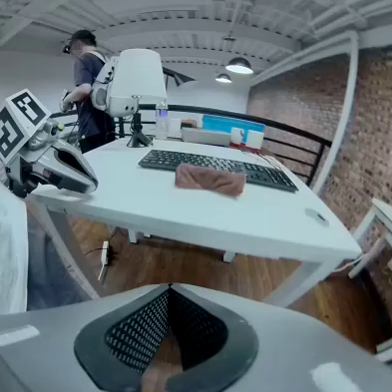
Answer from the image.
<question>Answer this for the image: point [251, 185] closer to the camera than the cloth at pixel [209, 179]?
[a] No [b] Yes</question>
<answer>[a]</answer>
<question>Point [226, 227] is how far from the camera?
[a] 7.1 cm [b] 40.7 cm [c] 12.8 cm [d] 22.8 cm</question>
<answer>[d]</answer>
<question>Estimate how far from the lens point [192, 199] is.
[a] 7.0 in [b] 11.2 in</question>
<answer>[b]</answer>
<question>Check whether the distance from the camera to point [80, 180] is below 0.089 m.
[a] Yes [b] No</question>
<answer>[b]</answer>
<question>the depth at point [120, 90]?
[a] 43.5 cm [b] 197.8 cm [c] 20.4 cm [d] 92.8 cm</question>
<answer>[a]</answer>
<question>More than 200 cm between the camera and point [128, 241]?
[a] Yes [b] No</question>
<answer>[b]</answer>
